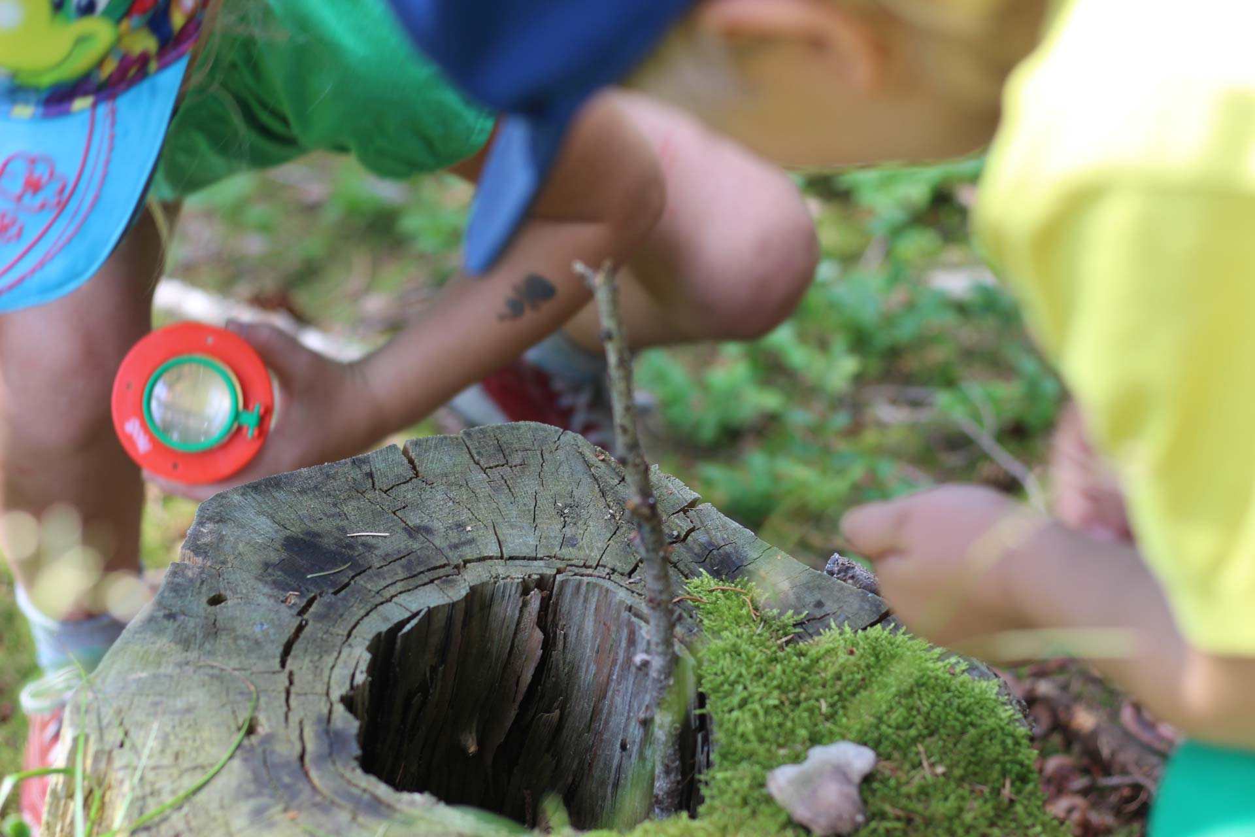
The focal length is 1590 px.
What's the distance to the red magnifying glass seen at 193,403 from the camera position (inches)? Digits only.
24.6
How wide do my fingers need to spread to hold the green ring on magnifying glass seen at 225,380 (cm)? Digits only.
3.8
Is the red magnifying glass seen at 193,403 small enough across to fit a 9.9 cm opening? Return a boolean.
true
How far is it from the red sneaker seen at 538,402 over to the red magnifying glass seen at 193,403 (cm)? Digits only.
23.0
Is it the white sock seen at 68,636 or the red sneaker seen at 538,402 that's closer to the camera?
white sock
